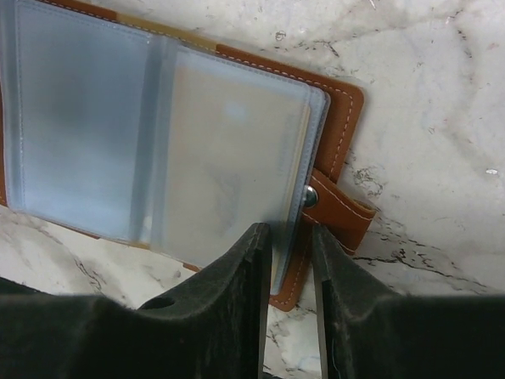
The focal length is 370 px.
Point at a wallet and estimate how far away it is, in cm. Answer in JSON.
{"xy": [168, 137], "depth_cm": 14.8}
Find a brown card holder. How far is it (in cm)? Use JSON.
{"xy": [338, 212], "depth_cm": 14.2}
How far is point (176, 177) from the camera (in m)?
0.155
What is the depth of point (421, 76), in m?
0.125
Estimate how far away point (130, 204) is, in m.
0.163
